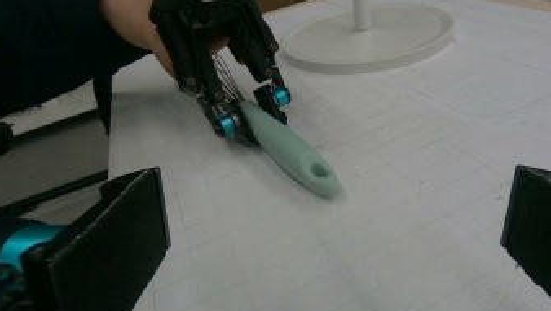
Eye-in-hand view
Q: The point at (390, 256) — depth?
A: 0.179 m, roughly.
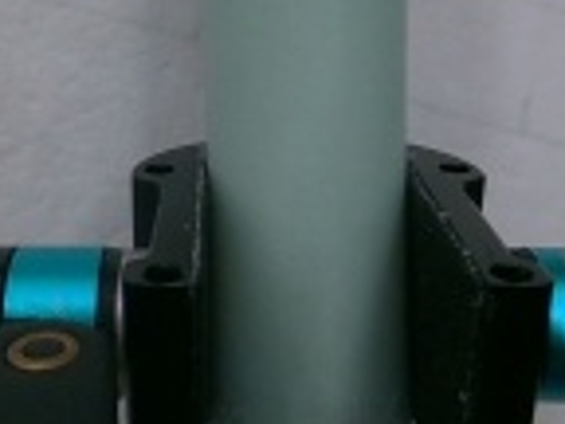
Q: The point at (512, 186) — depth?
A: 0.121 m, roughly.
